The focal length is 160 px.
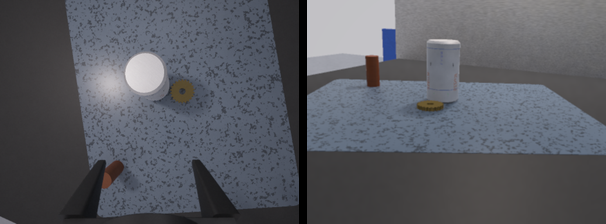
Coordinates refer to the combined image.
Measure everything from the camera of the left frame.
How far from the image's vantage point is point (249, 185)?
1.069ft

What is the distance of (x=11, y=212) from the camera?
0.41 m

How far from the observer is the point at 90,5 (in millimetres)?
378

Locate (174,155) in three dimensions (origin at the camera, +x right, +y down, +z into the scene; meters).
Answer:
(0.055, 0.094, 0.349)

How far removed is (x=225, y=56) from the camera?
0.33 m

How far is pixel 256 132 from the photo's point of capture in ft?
1.06

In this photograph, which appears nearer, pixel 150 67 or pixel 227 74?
pixel 150 67

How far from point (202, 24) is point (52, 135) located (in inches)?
17.06

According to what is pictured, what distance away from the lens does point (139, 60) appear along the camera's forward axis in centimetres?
23.5

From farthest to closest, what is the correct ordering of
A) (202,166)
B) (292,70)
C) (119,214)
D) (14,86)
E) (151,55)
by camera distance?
(14,86)
(119,214)
(292,70)
(151,55)
(202,166)

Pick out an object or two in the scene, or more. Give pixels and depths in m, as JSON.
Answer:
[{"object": "gear", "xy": [184, 86], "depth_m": 0.337}, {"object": "can", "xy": [147, 76], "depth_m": 0.234}, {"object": "cylinder", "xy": [112, 173], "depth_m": 0.307}]

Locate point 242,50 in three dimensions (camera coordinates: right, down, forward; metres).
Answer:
(0.190, -0.126, 0.327)

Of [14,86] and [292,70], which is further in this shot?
[14,86]

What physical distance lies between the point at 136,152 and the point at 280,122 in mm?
300

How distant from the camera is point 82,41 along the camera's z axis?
1.251ft

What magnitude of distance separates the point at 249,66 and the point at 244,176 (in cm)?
22.7

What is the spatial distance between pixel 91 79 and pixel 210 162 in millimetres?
325

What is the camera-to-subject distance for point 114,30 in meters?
0.37
